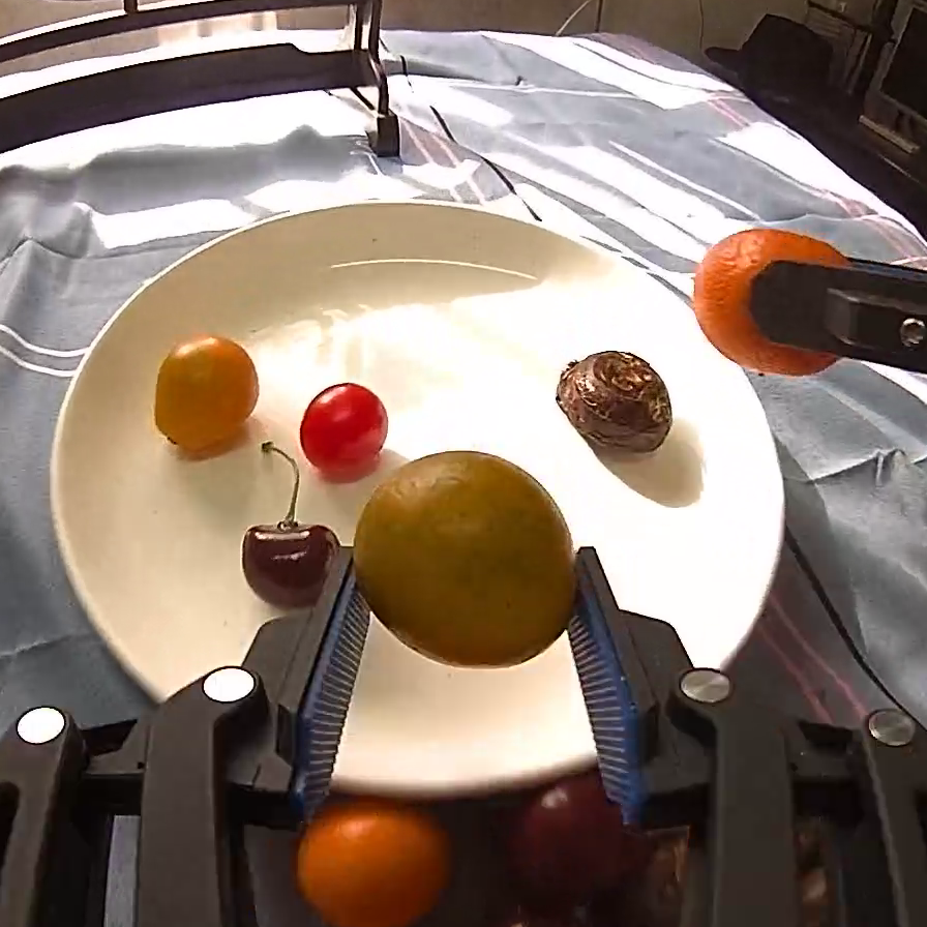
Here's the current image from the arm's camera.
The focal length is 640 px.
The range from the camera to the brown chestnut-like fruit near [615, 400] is 23.3 cm.
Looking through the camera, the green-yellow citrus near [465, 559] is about 9.9 cm away.
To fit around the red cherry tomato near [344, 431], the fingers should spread 2.9 cm.
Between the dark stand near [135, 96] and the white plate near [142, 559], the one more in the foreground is the white plate.
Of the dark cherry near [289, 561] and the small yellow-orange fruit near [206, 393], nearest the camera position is the dark cherry.
